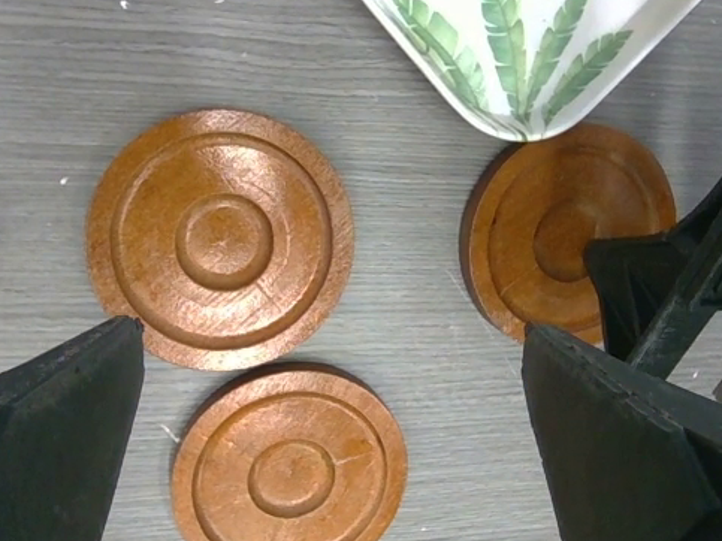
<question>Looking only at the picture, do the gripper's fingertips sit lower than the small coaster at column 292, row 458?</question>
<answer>no</answer>
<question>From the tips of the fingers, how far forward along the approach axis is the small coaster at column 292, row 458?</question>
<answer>about 3.8 centimetres</answer>
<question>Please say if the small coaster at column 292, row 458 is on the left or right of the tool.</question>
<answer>left</answer>
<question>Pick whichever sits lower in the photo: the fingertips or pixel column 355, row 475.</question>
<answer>pixel column 355, row 475</answer>
